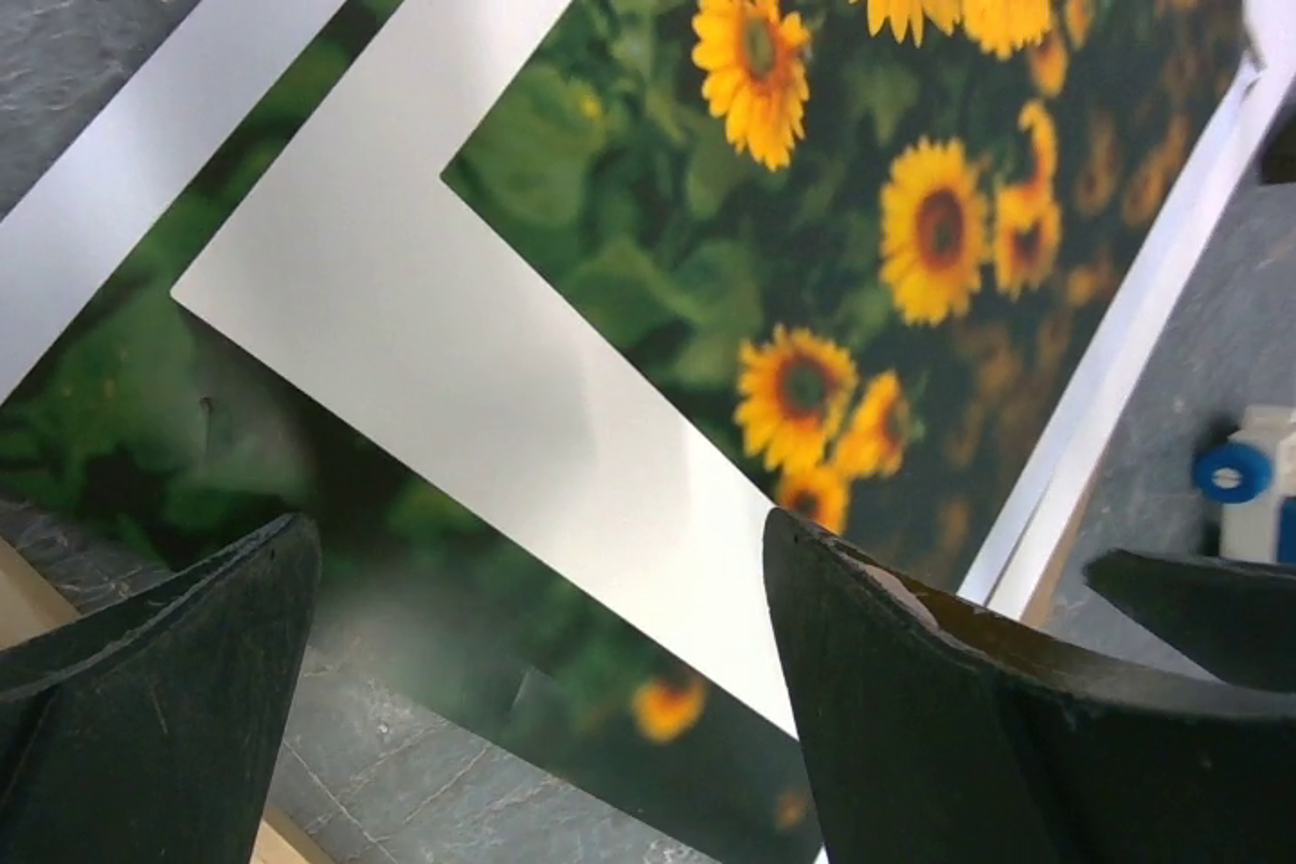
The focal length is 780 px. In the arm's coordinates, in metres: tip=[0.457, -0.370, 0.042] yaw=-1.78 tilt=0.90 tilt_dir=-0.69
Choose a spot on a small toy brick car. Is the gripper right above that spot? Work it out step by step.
Small toy brick car: pixel (1248, 468)
Going straight down, the gripper lands at: (477, 507)
Gap right in the image ≈ 0.383 m
Gap up in the image ≈ -0.023 m (as if seen from straight overhead; perspective puts the point's pixel above the landing spot)
Image right, in the arm's axes = (cos(yaw), sin(yaw)) = (cos(-1.78), sin(-1.78)) = (-0.208, -0.978)
Image up, in the arm's axes = (-sin(yaw), cos(yaw)) = (0.978, -0.208)
Move = gap right × image right + gap up × image up = 0.383 × (-0.208, -0.978) + (-0.023) × (0.978, -0.208) = (-0.102, -0.370) m
Goal = tip + move = (0.457, -0.370) + (-0.102, -0.370) = (0.355, -0.740) m
Length of the move = √((-0.102)² + (-0.370)²) = 0.384 m
Lined up (within 0.02 m)? 0.384 ≥ 0.02, so no
